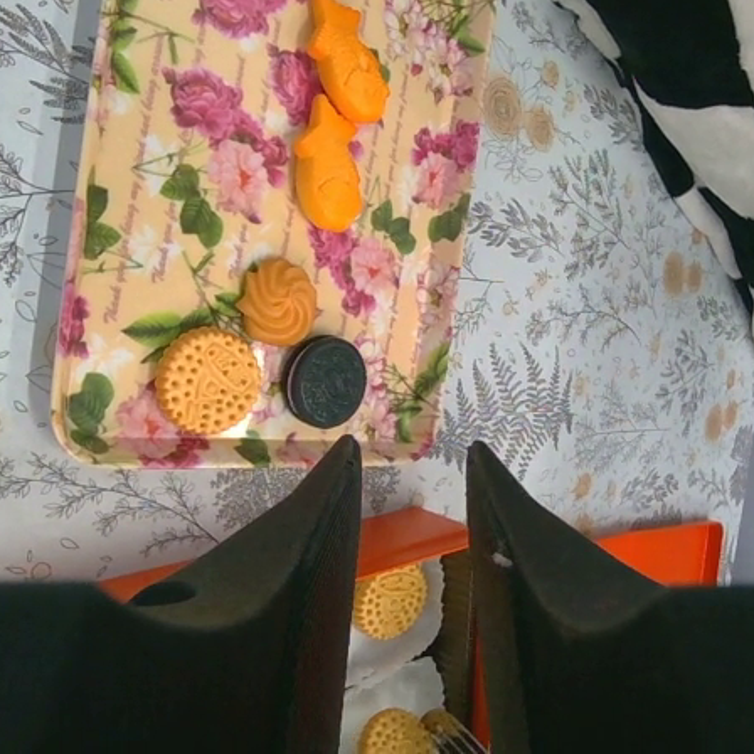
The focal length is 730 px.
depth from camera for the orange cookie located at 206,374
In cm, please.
31.6

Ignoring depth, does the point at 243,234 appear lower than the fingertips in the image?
no

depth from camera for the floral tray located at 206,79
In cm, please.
31.4

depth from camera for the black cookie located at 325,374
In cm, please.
36.1

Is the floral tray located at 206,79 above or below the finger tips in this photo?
above

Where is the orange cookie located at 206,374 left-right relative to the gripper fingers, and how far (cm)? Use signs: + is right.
-9.4

